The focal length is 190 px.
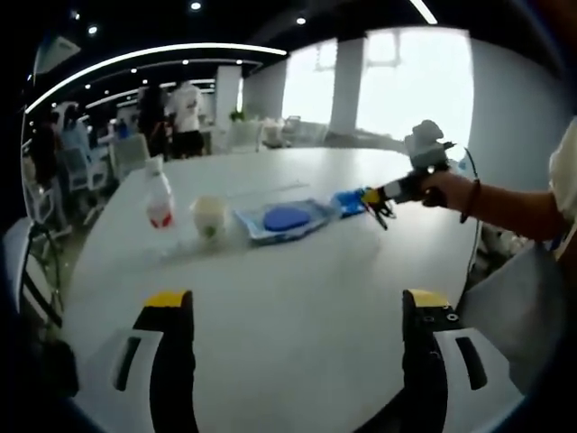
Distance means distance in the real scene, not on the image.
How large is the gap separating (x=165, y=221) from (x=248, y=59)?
18.666 feet

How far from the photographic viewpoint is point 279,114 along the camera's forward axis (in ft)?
14.208

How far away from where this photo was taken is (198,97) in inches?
76.44

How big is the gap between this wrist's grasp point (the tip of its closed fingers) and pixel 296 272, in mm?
178

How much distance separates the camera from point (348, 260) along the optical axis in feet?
1.087

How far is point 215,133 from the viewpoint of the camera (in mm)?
2565

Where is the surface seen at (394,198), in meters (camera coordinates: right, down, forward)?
(0.161, -0.022, 0.286)

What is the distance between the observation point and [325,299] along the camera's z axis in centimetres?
25.3

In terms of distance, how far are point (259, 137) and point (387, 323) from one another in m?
2.338

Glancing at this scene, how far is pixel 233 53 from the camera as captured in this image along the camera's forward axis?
3481 mm

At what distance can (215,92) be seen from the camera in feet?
14.223

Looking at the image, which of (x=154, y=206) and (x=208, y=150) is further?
(x=208, y=150)

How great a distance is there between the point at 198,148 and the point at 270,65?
12.205 ft

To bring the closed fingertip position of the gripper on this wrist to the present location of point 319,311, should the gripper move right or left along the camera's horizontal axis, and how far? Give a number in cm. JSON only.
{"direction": "right", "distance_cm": 3.4}

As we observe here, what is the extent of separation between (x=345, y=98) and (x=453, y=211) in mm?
2782

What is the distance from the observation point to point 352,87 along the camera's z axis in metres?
2.494

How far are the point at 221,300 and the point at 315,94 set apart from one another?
3855 mm

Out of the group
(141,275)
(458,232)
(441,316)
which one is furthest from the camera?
(458,232)

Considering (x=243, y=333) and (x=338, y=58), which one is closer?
(x=243, y=333)

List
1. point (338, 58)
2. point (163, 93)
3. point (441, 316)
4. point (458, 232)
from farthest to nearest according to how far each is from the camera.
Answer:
point (338, 58) > point (163, 93) > point (458, 232) > point (441, 316)

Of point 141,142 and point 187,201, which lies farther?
point 141,142

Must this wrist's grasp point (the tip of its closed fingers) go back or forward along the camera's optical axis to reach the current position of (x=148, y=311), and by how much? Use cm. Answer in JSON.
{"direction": "back", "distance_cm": 5.7}

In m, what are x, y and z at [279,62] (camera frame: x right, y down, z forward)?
(-0.419, -3.824, 3.804)

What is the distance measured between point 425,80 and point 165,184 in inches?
106.30

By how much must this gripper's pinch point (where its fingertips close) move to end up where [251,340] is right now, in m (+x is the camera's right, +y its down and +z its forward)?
(-0.051, 0.102, 0.062)

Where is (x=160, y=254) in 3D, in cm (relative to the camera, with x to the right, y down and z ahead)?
(-25.5, 8.0, 28.6)

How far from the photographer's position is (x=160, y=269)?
25.7 cm
